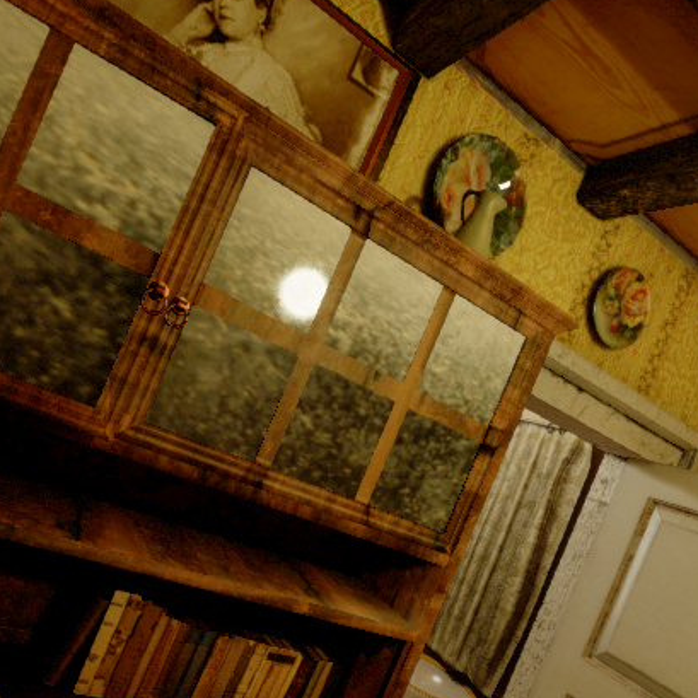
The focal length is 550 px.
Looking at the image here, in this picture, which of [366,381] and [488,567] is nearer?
[366,381]

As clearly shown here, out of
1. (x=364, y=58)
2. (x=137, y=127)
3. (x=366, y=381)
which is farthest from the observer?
(x=364, y=58)

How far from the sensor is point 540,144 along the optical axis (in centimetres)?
200

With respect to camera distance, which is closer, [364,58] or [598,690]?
[364,58]

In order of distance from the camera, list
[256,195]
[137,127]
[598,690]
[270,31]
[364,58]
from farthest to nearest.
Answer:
1. [598,690]
2. [364,58]
3. [270,31]
4. [256,195]
5. [137,127]

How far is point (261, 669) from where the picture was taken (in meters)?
1.29

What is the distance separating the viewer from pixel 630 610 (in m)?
2.13

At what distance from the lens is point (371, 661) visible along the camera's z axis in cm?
136

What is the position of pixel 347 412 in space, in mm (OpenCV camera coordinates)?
(-9, 140, 1168)

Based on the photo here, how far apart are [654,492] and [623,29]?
1628 millimetres

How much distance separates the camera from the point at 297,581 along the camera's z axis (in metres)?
1.26

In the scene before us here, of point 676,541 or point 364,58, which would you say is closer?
point 364,58

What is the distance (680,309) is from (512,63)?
1253 mm

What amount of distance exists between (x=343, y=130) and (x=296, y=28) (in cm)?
28

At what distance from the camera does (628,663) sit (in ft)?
6.69

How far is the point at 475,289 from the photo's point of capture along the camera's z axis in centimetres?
130

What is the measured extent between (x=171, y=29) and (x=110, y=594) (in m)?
1.36

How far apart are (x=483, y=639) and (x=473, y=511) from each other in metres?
2.52

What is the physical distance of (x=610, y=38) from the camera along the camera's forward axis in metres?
1.59

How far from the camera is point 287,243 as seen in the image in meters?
1.09

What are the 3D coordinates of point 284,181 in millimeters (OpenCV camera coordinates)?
(-129, -309, 1068)

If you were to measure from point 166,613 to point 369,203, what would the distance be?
1.02 m

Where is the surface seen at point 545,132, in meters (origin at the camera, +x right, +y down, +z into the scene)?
(0.63, -0.70, 2.00)
